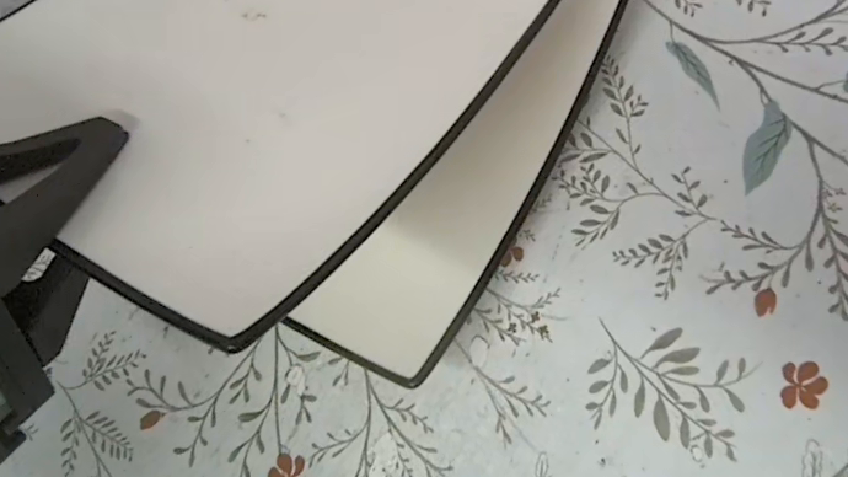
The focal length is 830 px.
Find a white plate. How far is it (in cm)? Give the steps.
Position in the image: (390, 304)
Endpoints: (349, 355), (620, 13)
Apparent size = √((620 − 349)² + (355 − 13)²) = 436 px
True size ≈ 18.3 cm
Distance from the camera = focal length × true size / apparent size = 830 × 18.3 / 436 = 34.8 cm
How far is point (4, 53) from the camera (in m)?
0.35
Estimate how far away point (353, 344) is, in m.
0.35
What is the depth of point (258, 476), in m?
0.35
